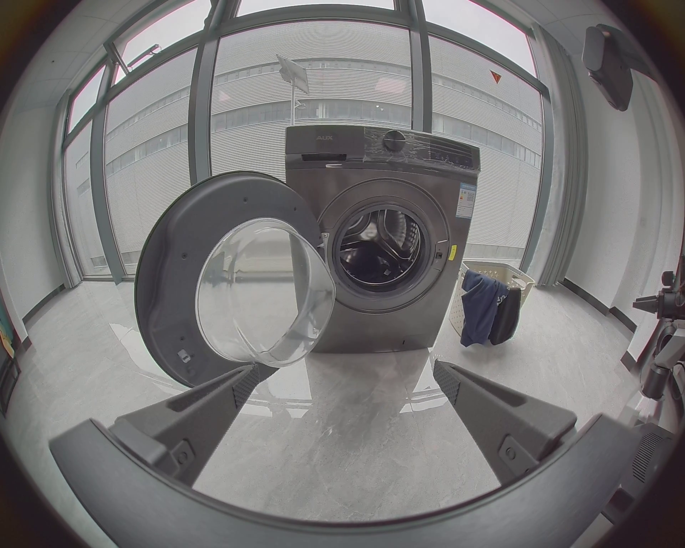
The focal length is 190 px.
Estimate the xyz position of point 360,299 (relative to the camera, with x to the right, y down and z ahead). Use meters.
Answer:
(0.063, 0.092, 0.643)

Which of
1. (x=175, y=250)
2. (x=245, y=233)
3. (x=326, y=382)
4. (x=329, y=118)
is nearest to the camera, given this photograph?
(x=175, y=250)

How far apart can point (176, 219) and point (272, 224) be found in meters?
0.169

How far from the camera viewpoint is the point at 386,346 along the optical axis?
749 millimetres

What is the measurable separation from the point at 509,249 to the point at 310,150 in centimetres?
205.6

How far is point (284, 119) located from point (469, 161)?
45.36 inches

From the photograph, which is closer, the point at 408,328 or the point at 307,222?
the point at 307,222

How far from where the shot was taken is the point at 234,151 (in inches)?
40.20

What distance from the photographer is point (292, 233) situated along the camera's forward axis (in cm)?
37.9

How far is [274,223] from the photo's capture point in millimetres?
334

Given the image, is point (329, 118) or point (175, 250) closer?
point (175, 250)

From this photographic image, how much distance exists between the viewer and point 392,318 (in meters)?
0.678

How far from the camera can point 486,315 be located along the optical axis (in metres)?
0.653

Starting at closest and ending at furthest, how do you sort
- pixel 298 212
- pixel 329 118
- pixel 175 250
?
pixel 175 250
pixel 298 212
pixel 329 118

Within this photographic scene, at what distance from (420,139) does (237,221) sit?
0.503 m

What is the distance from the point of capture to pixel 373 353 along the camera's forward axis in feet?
2.508

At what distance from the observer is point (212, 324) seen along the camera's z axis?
0.814ft

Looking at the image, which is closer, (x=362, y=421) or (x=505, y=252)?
(x=362, y=421)

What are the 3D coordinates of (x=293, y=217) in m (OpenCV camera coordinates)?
(-0.105, -0.120, 0.377)

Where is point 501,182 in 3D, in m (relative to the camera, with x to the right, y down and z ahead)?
(1.362, -0.783, 1.174)

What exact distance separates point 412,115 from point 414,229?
0.954 meters

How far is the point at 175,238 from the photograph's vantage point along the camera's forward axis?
18.6 cm

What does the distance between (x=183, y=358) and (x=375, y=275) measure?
2.194ft
